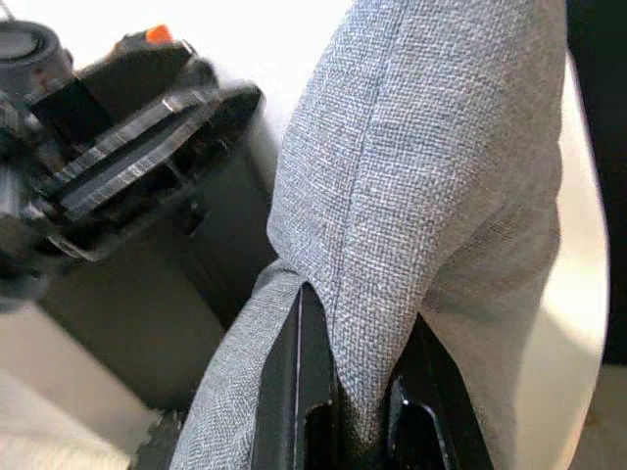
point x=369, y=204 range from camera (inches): 2.7
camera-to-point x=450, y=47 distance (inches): 2.7
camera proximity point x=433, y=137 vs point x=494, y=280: point x=433, y=137
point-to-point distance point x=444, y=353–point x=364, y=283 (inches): 0.8
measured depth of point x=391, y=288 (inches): 2.6
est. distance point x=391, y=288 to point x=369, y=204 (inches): 0.6
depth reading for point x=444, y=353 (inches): 2.9
